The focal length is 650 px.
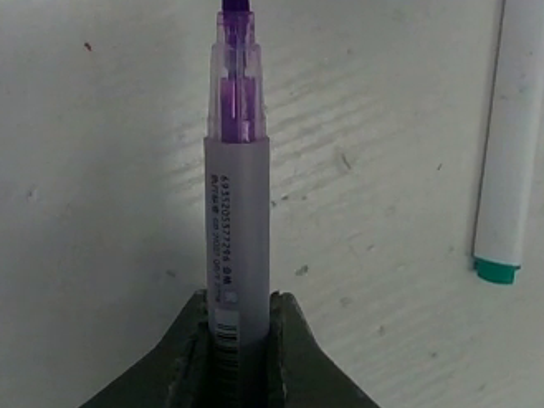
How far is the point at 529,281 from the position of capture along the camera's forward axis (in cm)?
19.2

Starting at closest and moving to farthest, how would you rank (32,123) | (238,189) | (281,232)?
(238,189)
(32,123)
(281,232)

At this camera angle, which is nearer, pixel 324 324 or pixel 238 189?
pixel 238 189

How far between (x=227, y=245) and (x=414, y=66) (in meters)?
0.080

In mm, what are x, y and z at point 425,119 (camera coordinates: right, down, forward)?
(40, -22, 165)

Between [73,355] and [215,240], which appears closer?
[215,240]

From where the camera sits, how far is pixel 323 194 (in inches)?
6.31

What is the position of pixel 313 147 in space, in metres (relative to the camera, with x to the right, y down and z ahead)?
(0.010, -0.014, 0.156)

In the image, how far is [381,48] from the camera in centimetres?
15.6

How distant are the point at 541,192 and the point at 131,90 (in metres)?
0.120

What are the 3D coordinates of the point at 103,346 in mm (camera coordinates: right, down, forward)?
(-39, 33, 150)

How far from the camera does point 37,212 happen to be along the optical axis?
0.451 ft

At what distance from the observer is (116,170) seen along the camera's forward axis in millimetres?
141

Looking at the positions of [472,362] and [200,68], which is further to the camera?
[472,362]

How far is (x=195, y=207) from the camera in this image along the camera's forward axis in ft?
0.491

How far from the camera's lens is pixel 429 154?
0.168m

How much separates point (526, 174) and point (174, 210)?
0.302ft

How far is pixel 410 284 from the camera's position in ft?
0.580

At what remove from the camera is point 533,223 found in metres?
0.187

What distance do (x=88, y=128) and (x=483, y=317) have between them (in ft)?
0.409

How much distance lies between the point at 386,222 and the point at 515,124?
0.142ft

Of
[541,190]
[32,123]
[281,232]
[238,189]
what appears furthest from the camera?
[541,190]
